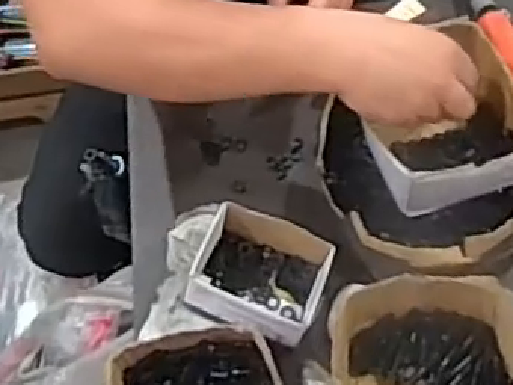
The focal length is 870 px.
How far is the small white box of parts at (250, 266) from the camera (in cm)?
81.8
